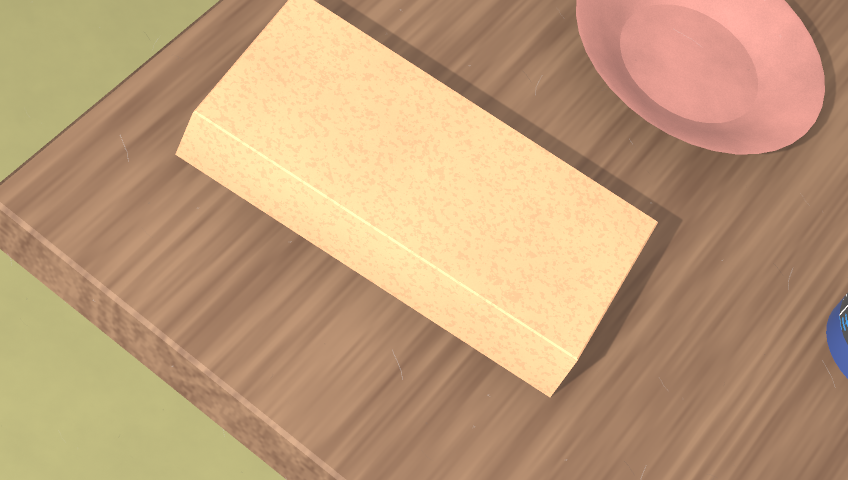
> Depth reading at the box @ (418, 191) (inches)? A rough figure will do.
42 inches
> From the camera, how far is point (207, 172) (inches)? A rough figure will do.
43 inches
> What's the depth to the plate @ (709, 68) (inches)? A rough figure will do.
49 inches
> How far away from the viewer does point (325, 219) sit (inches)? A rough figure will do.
42 inches
